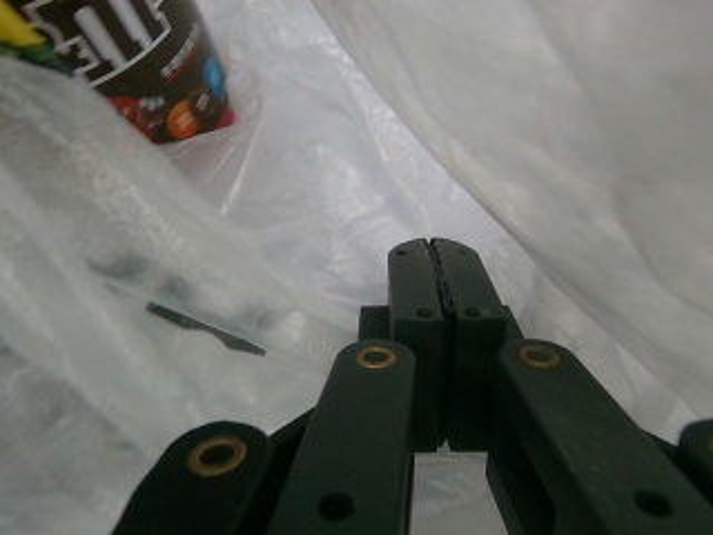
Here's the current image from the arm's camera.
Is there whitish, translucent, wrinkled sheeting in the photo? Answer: Yes, whitish, translucent, wrinkled sheeting covers much of the view.
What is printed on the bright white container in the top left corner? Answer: The container in the top left corner is mostly dark brown, not white, and it has large white lettering and colourful round shapes on it.
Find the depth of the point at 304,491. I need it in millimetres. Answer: 50
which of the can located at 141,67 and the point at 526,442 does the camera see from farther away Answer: can located at 141,67
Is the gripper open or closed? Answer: The gripper is closed, with its two fingertips pressed together.
